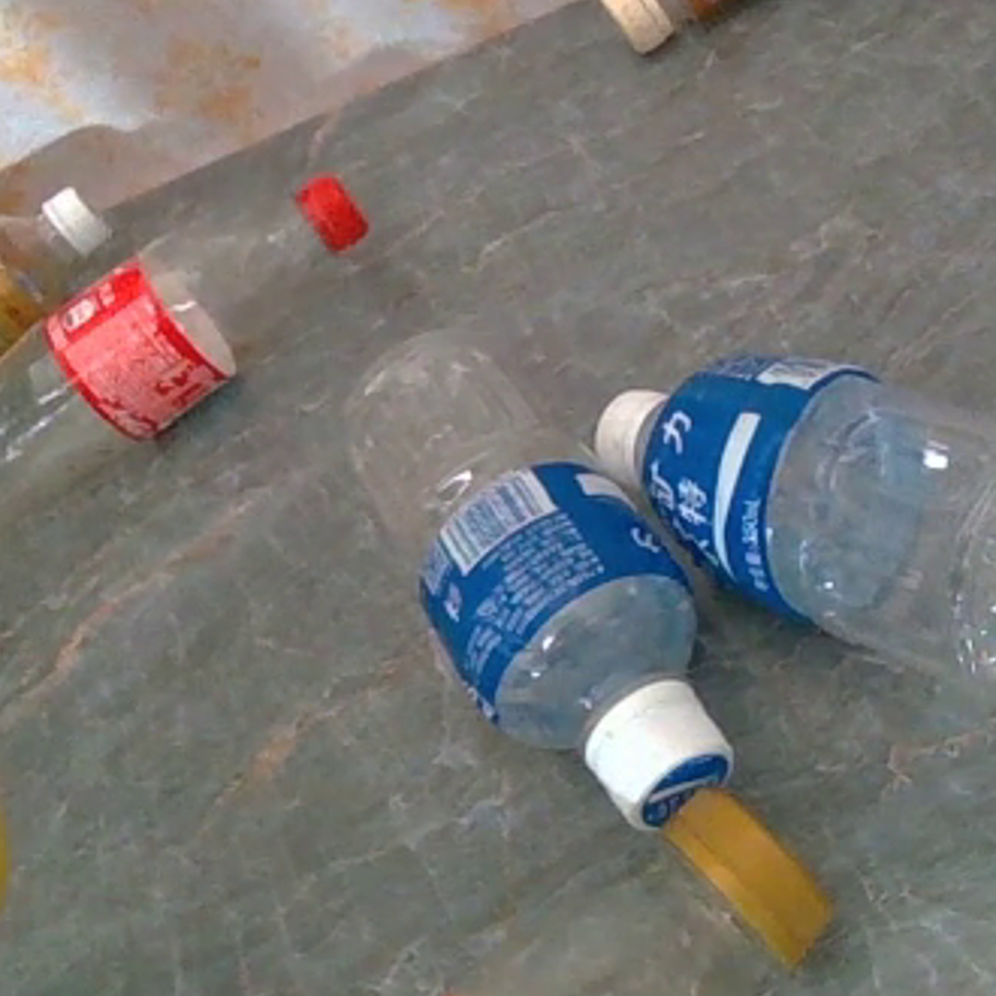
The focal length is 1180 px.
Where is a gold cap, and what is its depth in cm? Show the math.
Position in the image: (750, 870)
Edges: (684, 807), (817, 939)
Apparent size = √((817 − 684)² + (939 − 807)²) = 187 px
True size ≈ 4.0 cm
Depth = focal length × true size ÷ apparent size = 1180 × 4.0 ÷ 187 = 25.2 cm
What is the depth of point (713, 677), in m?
0.327
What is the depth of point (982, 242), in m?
0.383
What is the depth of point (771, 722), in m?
0.313
